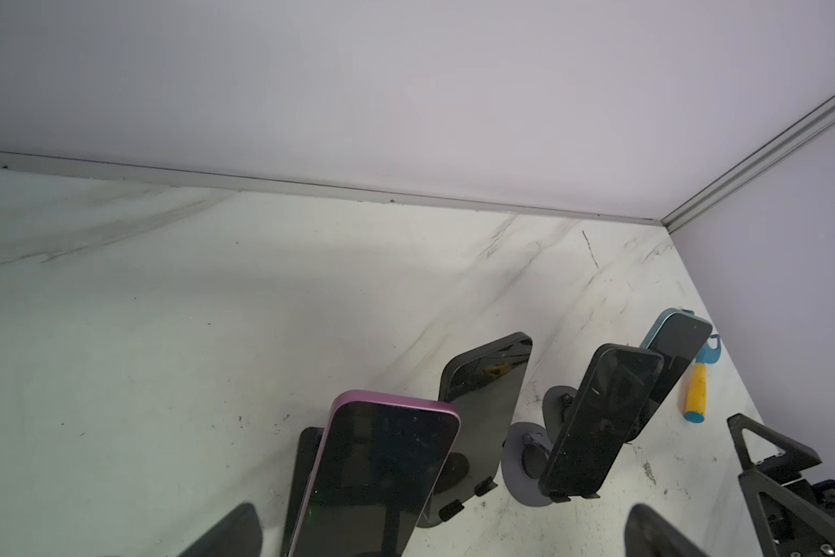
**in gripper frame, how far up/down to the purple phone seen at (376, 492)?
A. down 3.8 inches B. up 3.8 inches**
A. down 3.8 inches

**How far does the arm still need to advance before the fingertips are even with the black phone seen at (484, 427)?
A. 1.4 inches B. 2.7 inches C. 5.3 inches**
C. 5.3 inches

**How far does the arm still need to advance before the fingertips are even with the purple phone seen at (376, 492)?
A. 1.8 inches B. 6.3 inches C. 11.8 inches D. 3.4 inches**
D. 3.4 inches

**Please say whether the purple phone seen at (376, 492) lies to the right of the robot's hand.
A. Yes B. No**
B. No

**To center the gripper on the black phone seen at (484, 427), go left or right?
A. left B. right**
B. right

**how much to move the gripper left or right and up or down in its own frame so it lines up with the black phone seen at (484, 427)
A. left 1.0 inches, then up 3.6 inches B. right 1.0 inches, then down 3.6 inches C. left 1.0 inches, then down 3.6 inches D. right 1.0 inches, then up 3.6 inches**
B. right 1.0 inches, then down 3.6 inches

